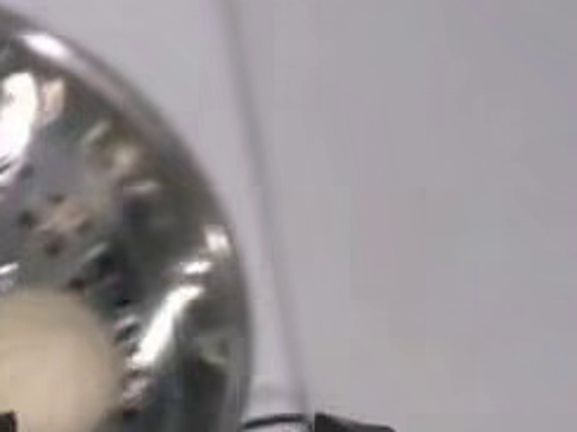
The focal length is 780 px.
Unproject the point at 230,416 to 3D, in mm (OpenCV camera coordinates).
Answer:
(-25, 84, 324)

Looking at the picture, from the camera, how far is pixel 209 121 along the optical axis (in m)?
0.75

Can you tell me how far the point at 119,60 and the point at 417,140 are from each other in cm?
30.4

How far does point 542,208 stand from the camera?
0.48 meters

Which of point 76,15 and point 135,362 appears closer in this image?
point 135,362

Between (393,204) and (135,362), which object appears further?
(393,204)

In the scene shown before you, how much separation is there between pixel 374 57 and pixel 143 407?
373 mm

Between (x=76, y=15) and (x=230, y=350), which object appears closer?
(x=230, y=350)

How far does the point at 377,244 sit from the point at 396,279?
0.118 feet

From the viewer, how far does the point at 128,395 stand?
0.37 metres

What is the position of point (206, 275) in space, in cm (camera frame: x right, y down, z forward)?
(-3.9, 2.8, 36.3)

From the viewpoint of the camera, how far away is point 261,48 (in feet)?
2.61

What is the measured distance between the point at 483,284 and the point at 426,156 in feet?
0.35

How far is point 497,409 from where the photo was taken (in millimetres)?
478

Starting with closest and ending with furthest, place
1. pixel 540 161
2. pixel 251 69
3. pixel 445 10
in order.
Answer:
1. pixel 540 161
2. pixel 445 10
3. pixel 251 69

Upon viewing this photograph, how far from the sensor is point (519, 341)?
0.48m

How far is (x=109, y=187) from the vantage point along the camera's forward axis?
1.352ft

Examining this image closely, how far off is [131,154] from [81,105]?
38 millimetres

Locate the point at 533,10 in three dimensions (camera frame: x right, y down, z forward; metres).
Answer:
(0.144, -0.124, 0.513)

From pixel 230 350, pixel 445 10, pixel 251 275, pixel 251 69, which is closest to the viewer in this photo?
pixel 230 350

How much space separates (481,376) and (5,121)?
318mm

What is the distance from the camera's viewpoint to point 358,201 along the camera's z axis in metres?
0.62

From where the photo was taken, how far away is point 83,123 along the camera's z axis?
0.40 meters
